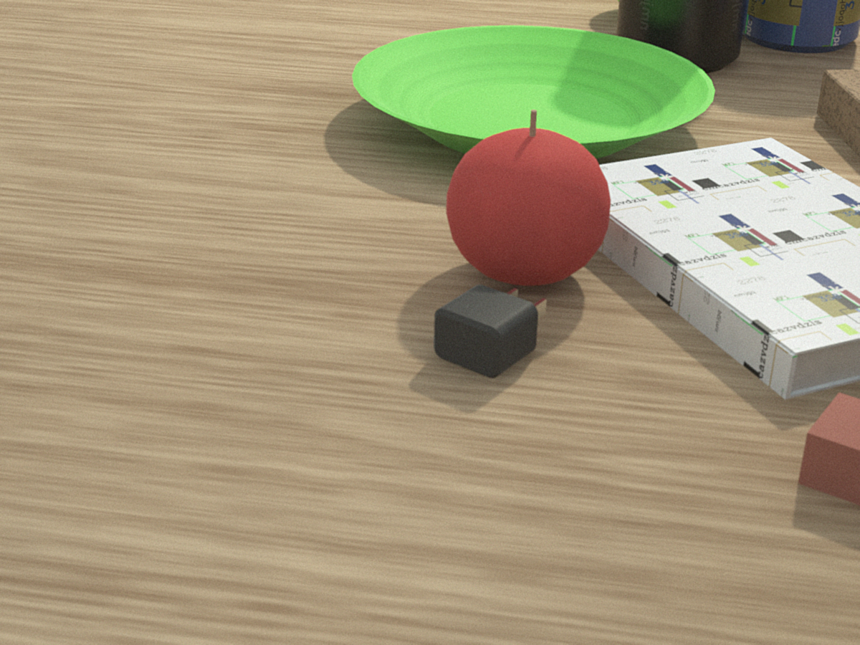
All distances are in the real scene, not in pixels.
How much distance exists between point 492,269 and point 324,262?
0.076 m

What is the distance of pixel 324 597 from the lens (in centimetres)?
37.4

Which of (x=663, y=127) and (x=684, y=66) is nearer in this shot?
(x=663, y=127)

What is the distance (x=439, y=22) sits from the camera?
0.858 m

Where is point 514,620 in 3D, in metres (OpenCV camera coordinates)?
(0.023, 0.081, 0.367)

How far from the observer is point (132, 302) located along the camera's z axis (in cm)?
52.2

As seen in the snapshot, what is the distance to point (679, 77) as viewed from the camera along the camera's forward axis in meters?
0.710

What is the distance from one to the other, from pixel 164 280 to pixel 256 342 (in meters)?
0.064

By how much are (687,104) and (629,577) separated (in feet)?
1.151

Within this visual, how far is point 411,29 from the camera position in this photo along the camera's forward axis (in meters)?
0.844

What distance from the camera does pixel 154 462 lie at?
42.9cm

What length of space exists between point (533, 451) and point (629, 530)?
0.159 ft

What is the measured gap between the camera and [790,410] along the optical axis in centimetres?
46.3

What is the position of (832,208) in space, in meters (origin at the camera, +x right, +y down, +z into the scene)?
(0.169, -0.048, 0.568)

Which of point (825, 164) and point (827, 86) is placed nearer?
point (825, 164)

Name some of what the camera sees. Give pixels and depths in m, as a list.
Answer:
- charger (486, 330): 0.468 m

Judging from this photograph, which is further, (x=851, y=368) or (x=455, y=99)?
(x=455, y=99)

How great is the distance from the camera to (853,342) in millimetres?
474
